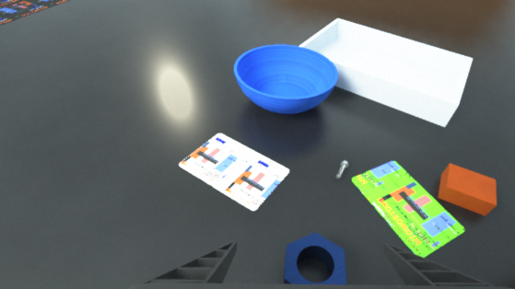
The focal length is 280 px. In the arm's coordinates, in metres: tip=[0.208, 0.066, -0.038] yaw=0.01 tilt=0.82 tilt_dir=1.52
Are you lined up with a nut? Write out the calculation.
Nut: at (317, 252)
Where the gripper would land, going straight down: (301, 279)
Offset right in the picture: about 0.010 m
Offset up in the picture: about 0.015 m
Picture right, in the arm's axes = (cos(yaw), sin(yaw)) = (cos(0.01), sin(0.01)) = (1.000, 0.010)
Picture up, in the arm's axes = (-sin(yaw), cos(yaw)) = (-0.010, 1.000)
Move = offset right * picture right + offset up * picture up = 0.010 * (1.000, 0.010) + 0.015 * (-0.010, 1.000) = (0.010, 0.015) m
Goal = tip + move = (0.208, 0.066) + (0.010, 0.015) = (0.218, 0.081) m
Distance to move = sqrt(0.010^2 + 0.015^2) = 0.018 m
Lined up (within 0.02 m)? 0.018 < 0.02, so yes
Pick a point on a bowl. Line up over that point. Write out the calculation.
Bowl: at (286, 77)
Where the gripper would land, going straight down: (301, 279)
Offset right in the picture: about -0.019 m
Offset up in the picture: about 0.243 m
Picture right, in the arm's axes = (cos(yaw), sin(yaw)) = (cos(0.01), sin(0.01)) = (1.000, 0.010)
Picture up, in the arm's axes = (-sin(yaw), cos(yaw)) = (-0.010, 1.000)
Move = offset right * picture right + offset up * picture up = -0.019 * (1.000, 0.010) + 0.243 * (-0.010, 1.000) = (-0.021, 0.243) m
Goal = tip + move = (0.208, 0.066) + (-0.021, 0.243) = (0.187, 0.309) m
Distance to move = sqrt((-0.021)^2 + 0.243^2) = 0.244 m
Lined up before moving (within 0.02 m)? 0.244 >= 0.02, so no
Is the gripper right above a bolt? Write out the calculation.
Bolt: at (342, 168)
Where the gripper would land, going straight down: (301, 279)
Offset right in the picture: about 0.038 m
Offset up in the picture: about 0.100 m
Picture right, in the arm's axes = (cos(yaw), sin(yaw)) = (cos(0.01), sin(0.01)) = (1.000, 0.010)
Picture up, in the arm's axes = (-sin(yaw), cos(yaw)) = (-0.010, 1.000)
Move = offset right * picture right + offset up * picture up = 0.038 * (1.000, 0.010) + 0.100 * (-0.010, 1.000) = (0.037, 0.100) m
Goal = tip + move = (0.208, 0.066) + (0.037, 0.100) = (0.245, 0.166) m
Distance to move = sqrt(0.037^2 + 0.100^2) = 0.107 m
Lined up (within 0.02 m)? 0.107 >= 0.02, so no
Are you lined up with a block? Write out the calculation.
Block: at (468, 190)
Where the gripper would land, going straight down: (301, 279)
Offset right in the picture: about 0.141 m
Offset up in the picture: about 0.074 m
Picture right, in the arm's axes = (cos(yaw), sin(yaw)) = (cos(0.01), sin(0.01)) = (1.000, 0.010)
Picture up, in the arm's axes = (-sin(yaw), cos(yaw)) = (-0.010, 1.000)
Move = offset right * picture right + offset up * picture up = 0.141 * (1.000, 0.010) + 0.074 * (-0.010, 1.000) = (0.140, 0.075) m
Goal = tip + move = (0.208, 0.066) + (0.140, 0.075) = (0.348, 0.141) m
Distance to move = sqrt(0.140^2 + 0.075^2) = 0.159 m
Lined up (within 0.02 m)? 0.159 >= 0.02, so no
